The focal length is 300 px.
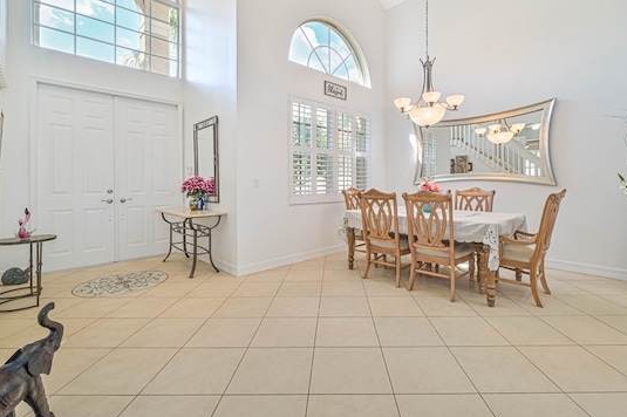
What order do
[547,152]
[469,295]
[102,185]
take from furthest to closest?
[102,185], [547,152], [469,295]

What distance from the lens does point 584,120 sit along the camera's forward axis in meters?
3.29

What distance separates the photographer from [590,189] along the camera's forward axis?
3.31 meters

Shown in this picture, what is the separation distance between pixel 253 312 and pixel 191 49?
4.06m

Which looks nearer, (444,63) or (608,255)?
(608,255)

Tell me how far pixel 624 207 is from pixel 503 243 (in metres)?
1.68

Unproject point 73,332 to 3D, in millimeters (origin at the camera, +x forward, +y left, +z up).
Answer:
(2416, 1771, -907)

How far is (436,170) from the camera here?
477 cm

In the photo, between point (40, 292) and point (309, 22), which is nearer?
point (40, 292)

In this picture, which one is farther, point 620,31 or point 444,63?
point 444,63

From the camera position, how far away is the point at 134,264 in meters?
4.37

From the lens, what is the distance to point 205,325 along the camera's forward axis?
2469 mm

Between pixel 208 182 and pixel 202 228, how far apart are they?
0.65 metres

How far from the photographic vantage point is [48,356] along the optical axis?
4.78 feet

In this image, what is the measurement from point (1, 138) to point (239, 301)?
10.5ft

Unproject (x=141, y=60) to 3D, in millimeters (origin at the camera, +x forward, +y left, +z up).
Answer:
(4592, 2579, 2256)

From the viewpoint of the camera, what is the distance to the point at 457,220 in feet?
9.06

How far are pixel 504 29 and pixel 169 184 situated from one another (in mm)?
5444

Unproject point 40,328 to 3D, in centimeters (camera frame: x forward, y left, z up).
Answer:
(251, 208, -91)

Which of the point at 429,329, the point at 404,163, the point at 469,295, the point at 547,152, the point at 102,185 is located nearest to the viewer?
the point at 429,329

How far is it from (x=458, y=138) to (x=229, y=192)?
3491 mm

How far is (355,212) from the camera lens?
3.72 meters

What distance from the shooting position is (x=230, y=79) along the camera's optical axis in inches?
146
